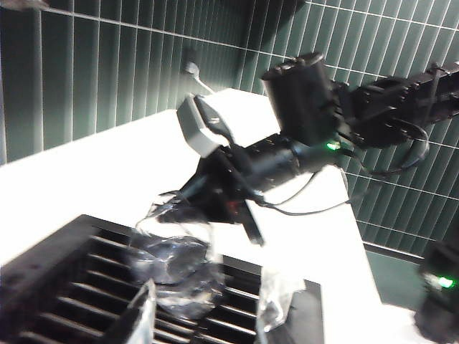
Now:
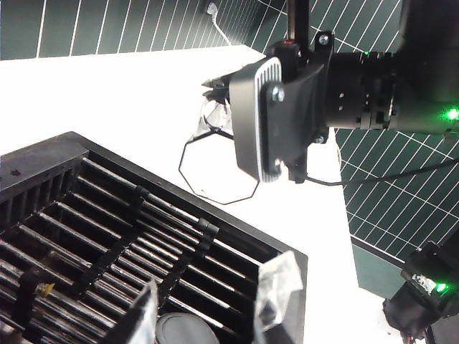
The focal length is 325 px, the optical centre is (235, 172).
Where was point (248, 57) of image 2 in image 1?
[237, 99]
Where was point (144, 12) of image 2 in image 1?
[132, 88]
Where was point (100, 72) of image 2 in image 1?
[100, 150]
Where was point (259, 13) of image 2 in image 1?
[239, 57]
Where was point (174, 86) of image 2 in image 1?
[171, 145]
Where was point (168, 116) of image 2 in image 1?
[169, 176]
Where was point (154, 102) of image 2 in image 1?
[154, 166]
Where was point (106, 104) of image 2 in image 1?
[110, 179]
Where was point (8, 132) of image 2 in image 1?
[25, 229]
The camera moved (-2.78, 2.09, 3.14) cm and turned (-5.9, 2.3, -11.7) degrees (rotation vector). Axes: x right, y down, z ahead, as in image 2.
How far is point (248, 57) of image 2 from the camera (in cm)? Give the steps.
Match in image 1: (237, 99)
Lens distortion: small
Corrected for the turn = (237, 99) rotated by (5.9, -2.3, 11.7) degrees = (243, 64)
Disparity in y = 64 − 57 = 7 px, too small to triangulate
Depth by eye ≈ 172.0 cm
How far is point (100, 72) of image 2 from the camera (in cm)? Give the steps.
Match in image 1: (100, 150)
Lens distortion: small
Corrected for the turn = (100, 150) rotated by (5.9, -2.3, 11.7) degrees = (93, 86)
Disparity in y = 86 − 72 = 14 px
Pixels from centre = 86 − 172 = -86 px
Depth = (focal length × move down − pixels from centre × move ahead) ÷ disparity = (325 × 2.09 − (-86) × 3.14) ÷ 14 = (679.25 − (-270.04)) ÷ 14 = 949.29 ÷ 14 = 67.8 cm
